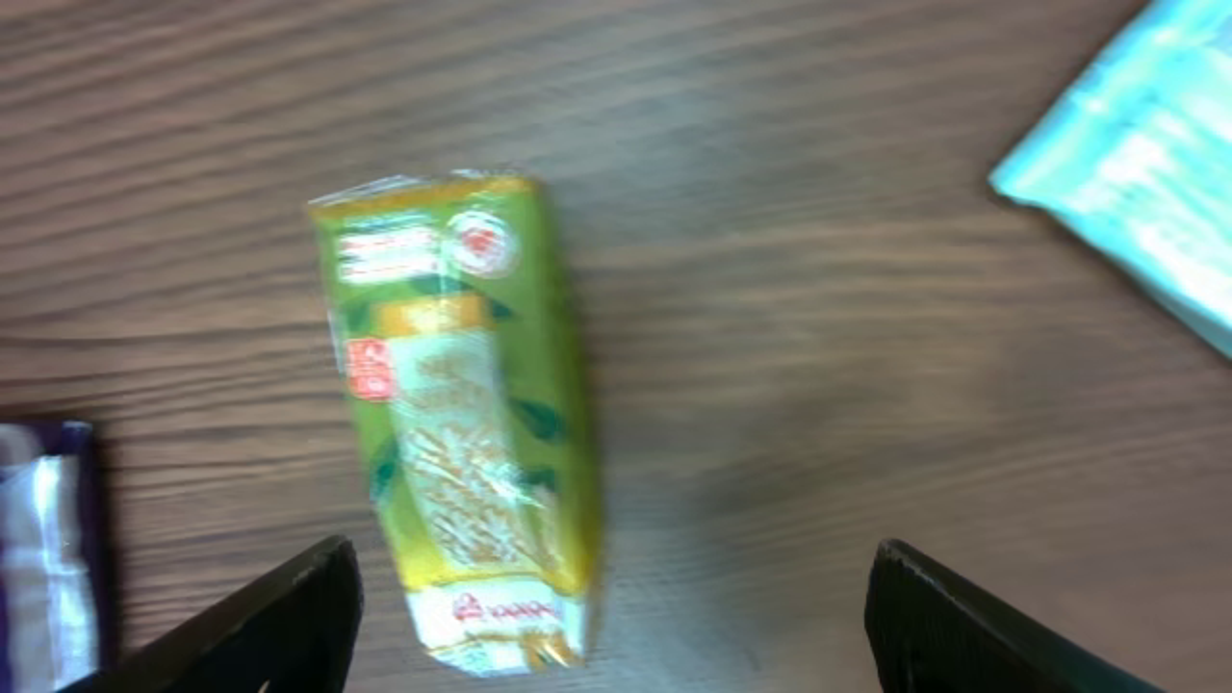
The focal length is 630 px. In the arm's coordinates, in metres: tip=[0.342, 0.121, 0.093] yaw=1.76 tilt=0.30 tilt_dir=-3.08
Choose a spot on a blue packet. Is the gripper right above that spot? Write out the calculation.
Blue packet: at (1123, 160)
Spot straight below the gripper: (598, 410)
Offset right in the image ≈ 0.150 m
Offset up in the image ≈ 0.077 m
Image right, in the arm's axes = (cos(yaw), sin(yaw)) = (cos(1.76), sin(1.76)) = (-0.188, 0.982)
Image up, in the arm's axes = (-sin(yaw), cos(yaw)) = (-0.982, -0.188)
Move = offset right × image right + offset up × image up = 0.150 × (-0.188, 0.982) + 0.077 × (-0.982, -0.188) = (-0.104, 0.133) m
Goal = tip + move = (0.342, 0.121) + (-0.104, 0.133) = (0.238, 0.254) m
Distance to move = √((-0.104)² + 0.133²) = 0.169 m
Lined up (within 0.02 m)? 0.169 ≥ 0.02, so no
